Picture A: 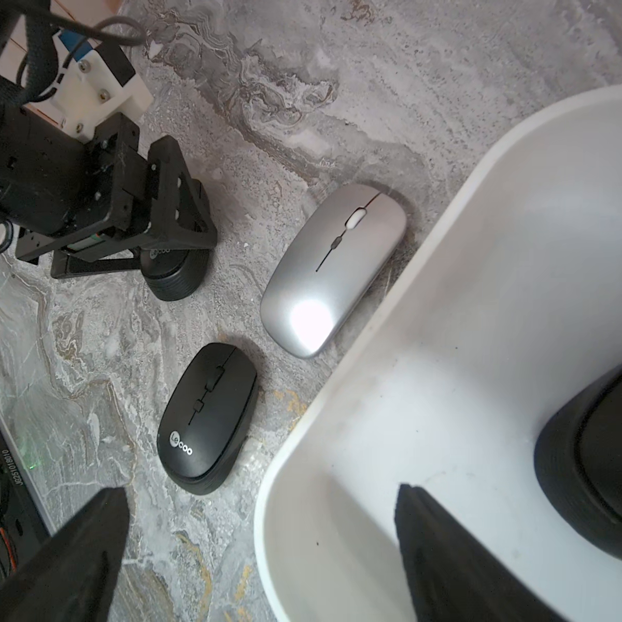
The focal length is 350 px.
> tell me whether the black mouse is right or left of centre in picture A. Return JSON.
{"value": "left"}
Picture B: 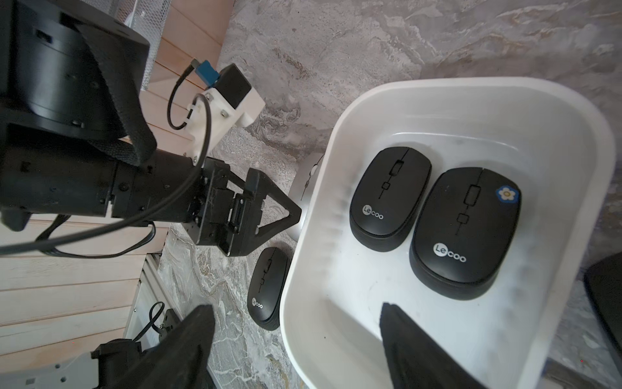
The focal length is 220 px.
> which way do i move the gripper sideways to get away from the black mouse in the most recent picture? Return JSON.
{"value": "left"}
